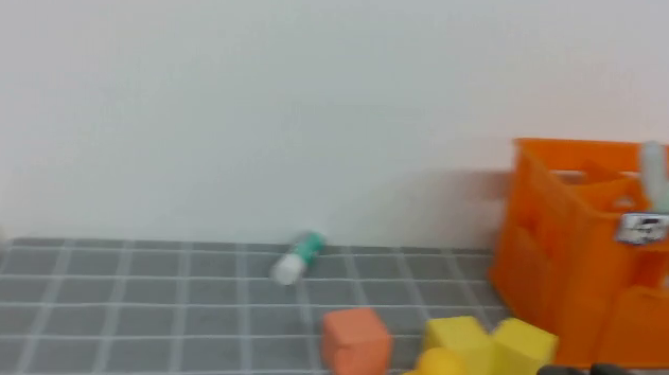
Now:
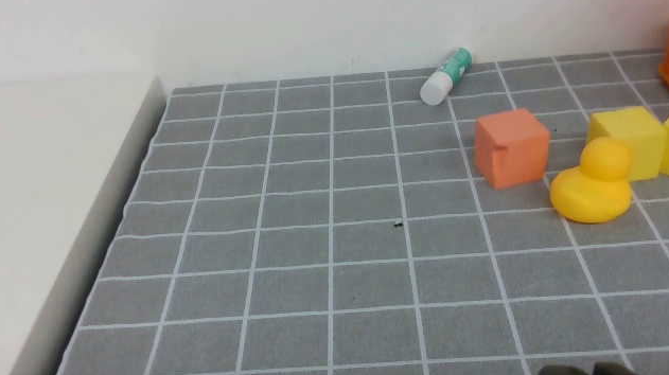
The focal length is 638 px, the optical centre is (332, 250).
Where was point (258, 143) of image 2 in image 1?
[100, 311]
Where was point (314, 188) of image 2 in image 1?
[154, 369]
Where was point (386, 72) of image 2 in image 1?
[241, 244]
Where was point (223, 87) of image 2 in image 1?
[71, 242]
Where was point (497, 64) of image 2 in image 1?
[348, 248]
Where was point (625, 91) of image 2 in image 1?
[460, 290]
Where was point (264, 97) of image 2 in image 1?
[113, 258]
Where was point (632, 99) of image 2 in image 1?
[466, 298]
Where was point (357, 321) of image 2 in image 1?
out of view
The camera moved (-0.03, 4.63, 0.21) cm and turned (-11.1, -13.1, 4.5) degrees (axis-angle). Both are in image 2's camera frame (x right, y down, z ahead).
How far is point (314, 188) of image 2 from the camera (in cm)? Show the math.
In image 1: (154, 369)
Lens distortion: small
Without the rotation = (154, 369) rotated by (11.1, 13.1, -4.5) degrees = (311, 249)
Disparity in y = 249 − 188 = 61 px
Pixels from centre = 249 − 250 = -1 px
Depth = (focal length × move down − pixels from centre × move ahead) / disparity = (638 × 4.63 − (-1) × 0.21) / 61 = (2953.94 − (-0.21)) / 61 = 2954.15 / 61 = 48.4 cm
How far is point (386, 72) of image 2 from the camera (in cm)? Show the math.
In image 1: (241, 244)
Lens distortion: small
Without the rotation = (241, 244) rotated by (11.1, 13.1, -4.5) degrees = (382, 120)
Disparity in y = 120 − 72 = 48 px
Pixels from centre = 120 − 250 = -130 px
Depth = (focal length × move down − pixels from centre × move ahead) / disparity = (638 × 4.63 − (-130) × 0.21) / 48 = (2953.94 − (-27.3)) / 48 = 2981.24 / 48 = 62.1 cm
